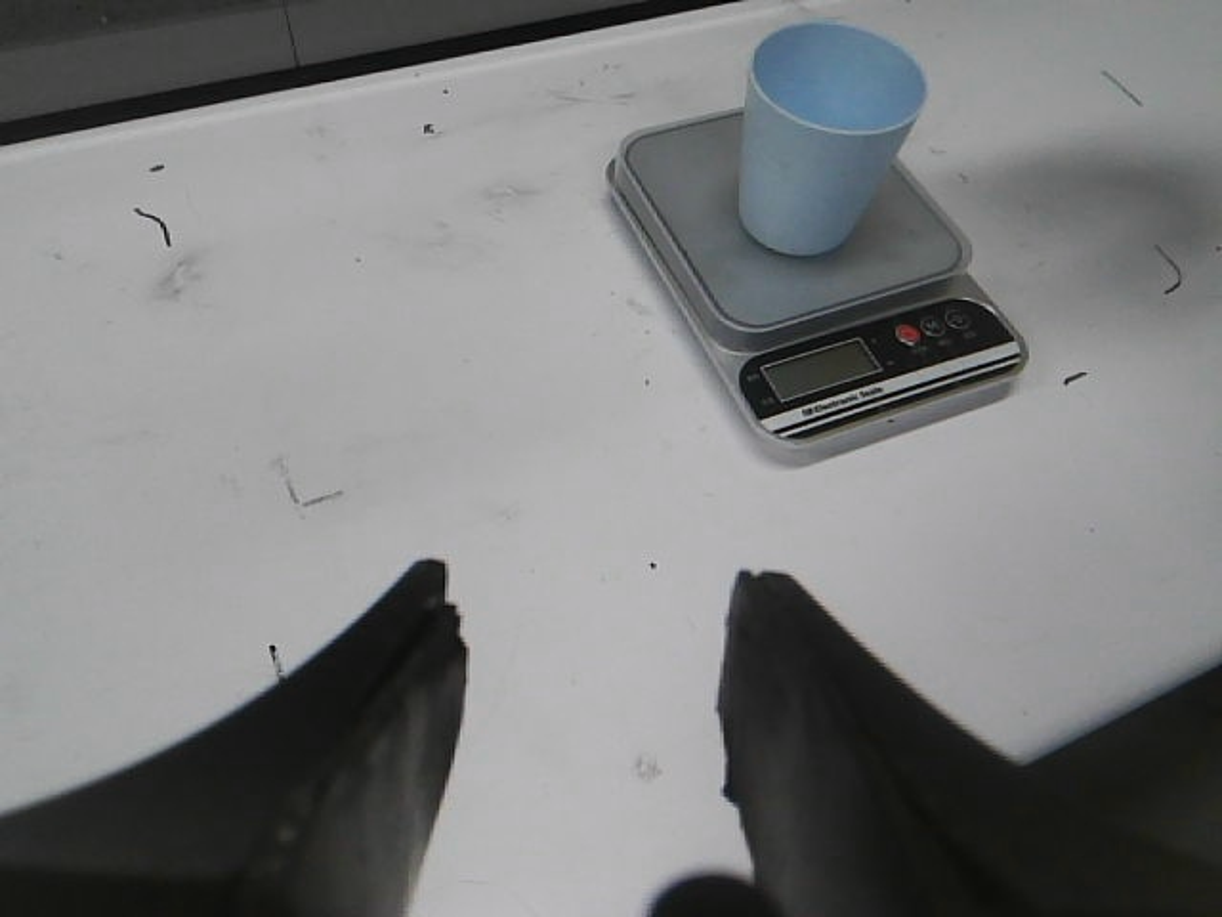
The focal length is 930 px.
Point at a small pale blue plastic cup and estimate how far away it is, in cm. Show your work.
Pixel: (833, 90)
Opposite edges: (745, 102), (885, 172)
Span in the image = √((885 − 745)² + (172 − 102)²) = 157 px
Real span ≈ 6.8 cm
Distance from the camera = focal length × real span ÷ span in the image = 930 × 6.8 ÷ 157 = 40.3 cm
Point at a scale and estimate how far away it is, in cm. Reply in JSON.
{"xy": [854, 344], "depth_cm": 44.1}
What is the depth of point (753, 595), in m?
0.115
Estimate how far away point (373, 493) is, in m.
0.403
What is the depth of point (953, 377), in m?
0.436
